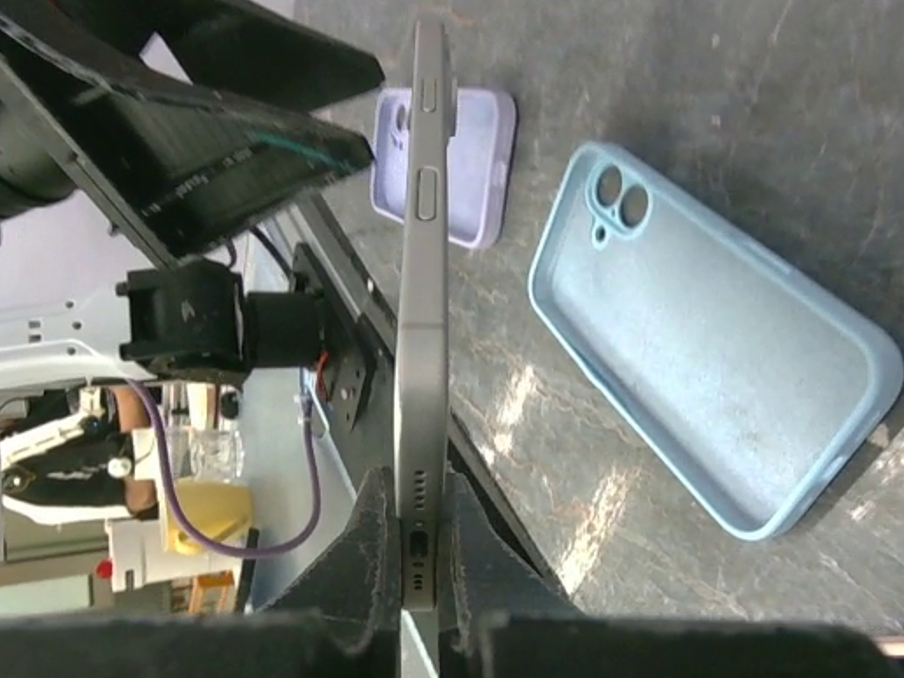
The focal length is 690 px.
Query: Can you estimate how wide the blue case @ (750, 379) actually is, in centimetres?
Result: ~7.5 centimetres
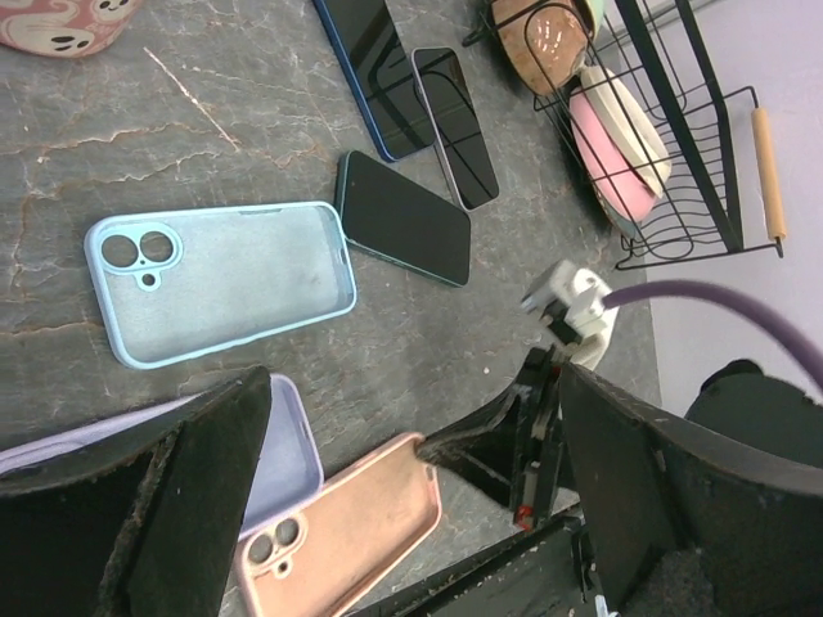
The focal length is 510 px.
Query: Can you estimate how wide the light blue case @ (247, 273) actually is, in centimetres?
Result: ~7.7 centimetres
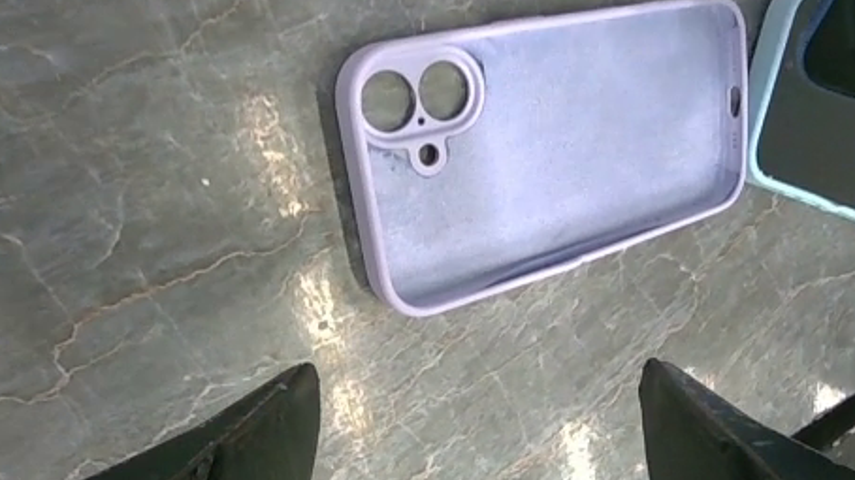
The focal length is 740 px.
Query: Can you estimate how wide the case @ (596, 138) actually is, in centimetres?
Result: ~7.7 centimetres
